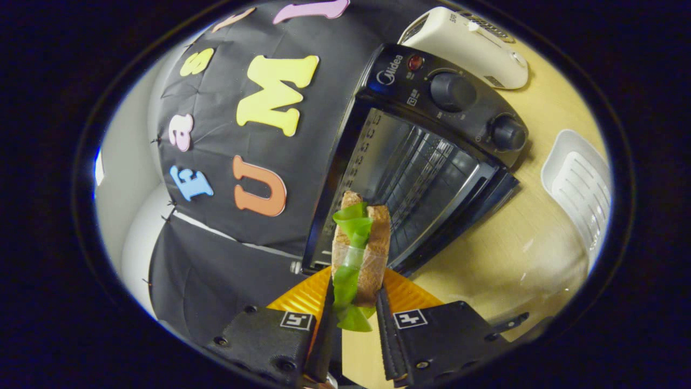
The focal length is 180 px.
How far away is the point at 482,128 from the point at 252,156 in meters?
0.72

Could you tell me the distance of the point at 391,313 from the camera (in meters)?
0.07

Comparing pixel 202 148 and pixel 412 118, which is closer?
pixel 412 118

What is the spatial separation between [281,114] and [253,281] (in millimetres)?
1012

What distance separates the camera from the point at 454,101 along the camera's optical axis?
8.1 cm

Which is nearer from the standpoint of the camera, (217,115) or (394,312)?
(394,312)

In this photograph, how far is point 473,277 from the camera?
5.68 inches

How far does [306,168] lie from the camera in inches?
24.90

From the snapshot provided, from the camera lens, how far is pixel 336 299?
0.10 metres

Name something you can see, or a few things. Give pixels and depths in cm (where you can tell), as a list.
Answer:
- electric oven [426, 162]
- sandwich [359, 253]: 10.2 cm

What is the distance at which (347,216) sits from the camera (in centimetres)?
11.1

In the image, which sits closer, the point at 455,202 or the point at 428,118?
the point at 428,118

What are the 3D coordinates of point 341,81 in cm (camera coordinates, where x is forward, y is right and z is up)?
(41.4, -1.8, 39.8)

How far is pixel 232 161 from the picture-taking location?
24.12 inches

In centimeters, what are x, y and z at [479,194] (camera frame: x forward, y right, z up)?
(14.8, 14.1, 0.5)

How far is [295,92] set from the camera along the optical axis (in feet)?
1.46

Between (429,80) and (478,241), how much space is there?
0.20 meters

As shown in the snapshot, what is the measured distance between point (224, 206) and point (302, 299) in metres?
0.91
